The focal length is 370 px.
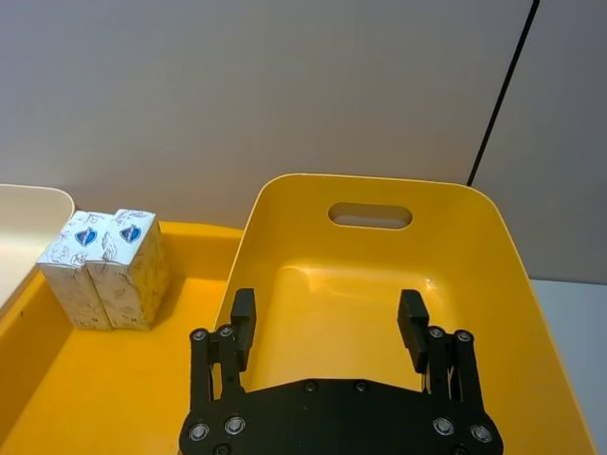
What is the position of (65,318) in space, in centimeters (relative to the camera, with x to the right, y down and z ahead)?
(-22.0, 8.3, 33.9)

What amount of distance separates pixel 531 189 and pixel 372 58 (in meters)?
0.186

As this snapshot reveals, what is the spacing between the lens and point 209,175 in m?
0.355

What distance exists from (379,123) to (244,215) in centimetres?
16.8

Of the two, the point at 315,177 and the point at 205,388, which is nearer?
the point at 205,388

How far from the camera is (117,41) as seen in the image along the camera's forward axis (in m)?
0.274

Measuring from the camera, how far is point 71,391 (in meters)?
0.311

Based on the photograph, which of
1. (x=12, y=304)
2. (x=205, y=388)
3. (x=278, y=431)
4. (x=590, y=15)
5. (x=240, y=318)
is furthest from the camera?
(x=12, y=304)

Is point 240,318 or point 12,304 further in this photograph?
point 12,304

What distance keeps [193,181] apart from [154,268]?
0.299 ft

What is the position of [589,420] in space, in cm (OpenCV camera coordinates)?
(23.8, 16.2, 31.0)

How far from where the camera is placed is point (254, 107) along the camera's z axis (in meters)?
0.301

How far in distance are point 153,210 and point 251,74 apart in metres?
0.194

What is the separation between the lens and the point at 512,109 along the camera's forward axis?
0.279 metres

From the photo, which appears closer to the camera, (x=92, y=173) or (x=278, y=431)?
(x=278, y=431)

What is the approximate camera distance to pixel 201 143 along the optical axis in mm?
331

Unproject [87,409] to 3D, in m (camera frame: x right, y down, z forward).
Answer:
(-0.178, 0.149, 0.302)

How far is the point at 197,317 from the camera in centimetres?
36.4

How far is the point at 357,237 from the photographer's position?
0.381 metres

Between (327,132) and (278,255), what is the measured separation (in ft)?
0.474

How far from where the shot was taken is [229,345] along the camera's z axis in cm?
14.3

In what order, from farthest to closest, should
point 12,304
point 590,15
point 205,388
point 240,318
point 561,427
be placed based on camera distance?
point 12,304
point 590,15
point 561,427
point 240,318
point 205,388

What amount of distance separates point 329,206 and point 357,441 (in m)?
0.268
